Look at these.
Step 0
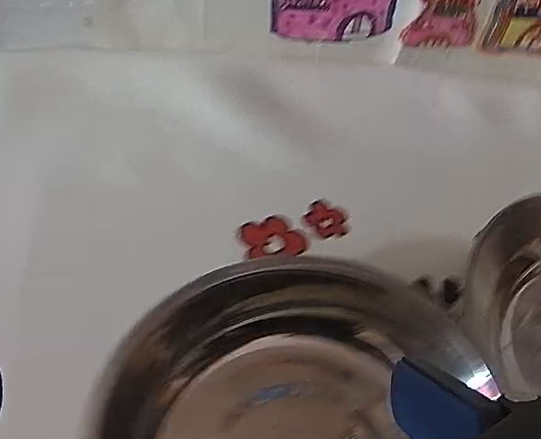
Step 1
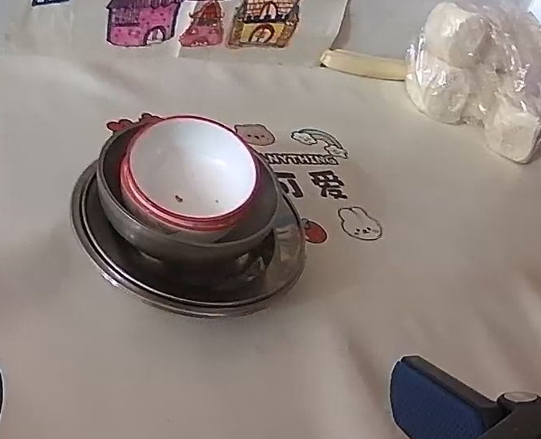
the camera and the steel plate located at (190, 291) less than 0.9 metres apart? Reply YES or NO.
YES
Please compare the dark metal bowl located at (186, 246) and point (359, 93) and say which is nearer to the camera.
The dark metal bowl located at (186, 246)
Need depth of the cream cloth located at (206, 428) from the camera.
Around 0.33 metres
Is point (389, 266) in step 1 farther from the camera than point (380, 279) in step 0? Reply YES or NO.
YES
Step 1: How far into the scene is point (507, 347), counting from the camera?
Around 0.47 metres
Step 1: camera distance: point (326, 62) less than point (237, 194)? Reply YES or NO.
NO
